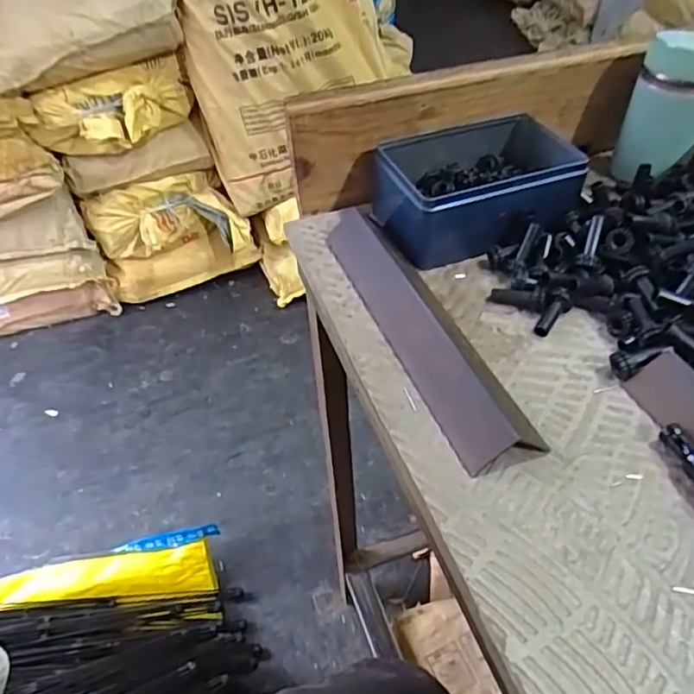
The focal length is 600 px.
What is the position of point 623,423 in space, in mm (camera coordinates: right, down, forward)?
(166, 46, 359)

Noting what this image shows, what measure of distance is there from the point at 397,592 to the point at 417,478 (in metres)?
0.87

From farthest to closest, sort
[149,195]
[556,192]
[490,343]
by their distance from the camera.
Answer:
1. [149,195]
2. [556,192]
3. [490,343]

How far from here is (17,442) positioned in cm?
141.2

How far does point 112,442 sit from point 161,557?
15.01 inches

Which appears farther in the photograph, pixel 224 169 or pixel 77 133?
pixel 224 169

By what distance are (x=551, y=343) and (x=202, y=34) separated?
4.267 ft

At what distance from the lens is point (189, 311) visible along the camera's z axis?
68.40 inches

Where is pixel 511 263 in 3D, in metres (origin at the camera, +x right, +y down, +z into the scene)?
(0.124, -0.063, 0.451)

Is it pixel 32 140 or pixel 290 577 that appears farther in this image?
pixel 32 140

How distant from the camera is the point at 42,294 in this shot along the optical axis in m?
1.61

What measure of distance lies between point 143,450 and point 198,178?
74.8cm

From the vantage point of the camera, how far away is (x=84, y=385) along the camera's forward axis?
1527 millimetres

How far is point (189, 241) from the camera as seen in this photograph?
169.6 cm

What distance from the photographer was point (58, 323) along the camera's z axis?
1.71m

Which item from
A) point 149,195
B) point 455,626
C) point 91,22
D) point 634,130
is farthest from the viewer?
point 149,195

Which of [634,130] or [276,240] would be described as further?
[276,240]

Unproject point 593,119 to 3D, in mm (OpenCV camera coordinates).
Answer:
(231, -213, 561)

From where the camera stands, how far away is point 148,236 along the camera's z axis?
59.24 inches

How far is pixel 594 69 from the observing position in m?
0.52

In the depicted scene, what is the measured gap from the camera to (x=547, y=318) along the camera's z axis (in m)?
0.41

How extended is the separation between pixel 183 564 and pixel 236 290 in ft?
2.83

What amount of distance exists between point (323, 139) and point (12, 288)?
1.38 metres
